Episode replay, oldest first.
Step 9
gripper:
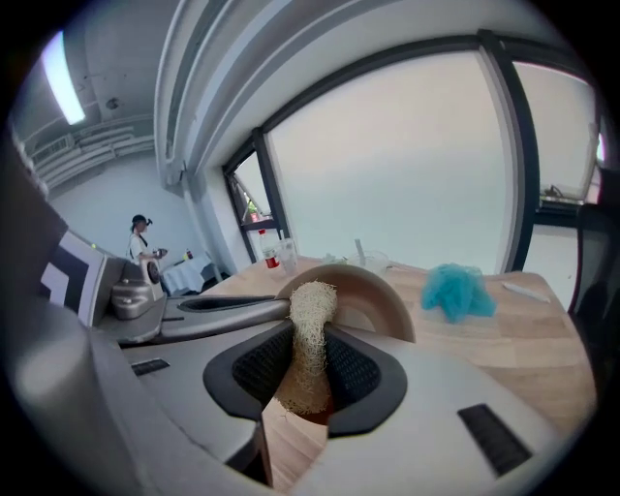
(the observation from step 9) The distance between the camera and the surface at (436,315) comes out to 0.26 m.
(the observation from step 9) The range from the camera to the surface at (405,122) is 0.51 m.
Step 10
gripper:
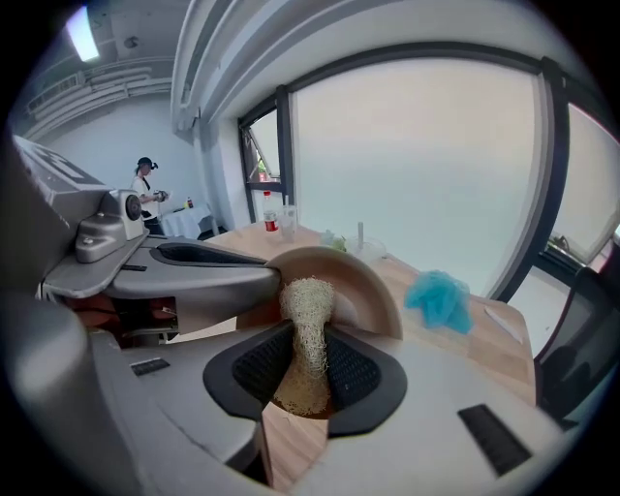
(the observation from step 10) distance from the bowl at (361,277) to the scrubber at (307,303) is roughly 0.04 m
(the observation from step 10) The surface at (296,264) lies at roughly 0.11 m from the camera.
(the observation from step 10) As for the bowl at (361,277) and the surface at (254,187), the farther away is the surface at (254,187).
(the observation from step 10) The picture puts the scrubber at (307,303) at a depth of 0.11 m.
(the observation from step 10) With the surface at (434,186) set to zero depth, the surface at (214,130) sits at 0.80 m.
